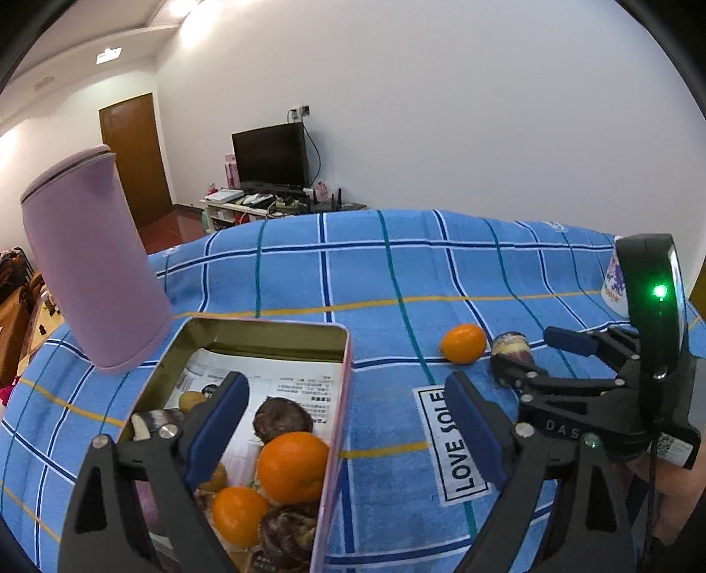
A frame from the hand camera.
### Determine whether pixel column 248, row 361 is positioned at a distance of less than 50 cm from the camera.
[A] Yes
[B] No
A

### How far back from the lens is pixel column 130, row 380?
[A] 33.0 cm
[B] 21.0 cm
B

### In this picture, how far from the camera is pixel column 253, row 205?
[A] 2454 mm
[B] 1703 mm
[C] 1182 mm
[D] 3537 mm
B

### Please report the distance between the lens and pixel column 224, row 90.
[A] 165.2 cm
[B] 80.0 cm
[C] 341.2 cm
A

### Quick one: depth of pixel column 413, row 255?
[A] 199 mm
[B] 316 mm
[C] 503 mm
B

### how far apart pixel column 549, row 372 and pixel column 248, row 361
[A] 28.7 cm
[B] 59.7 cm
A

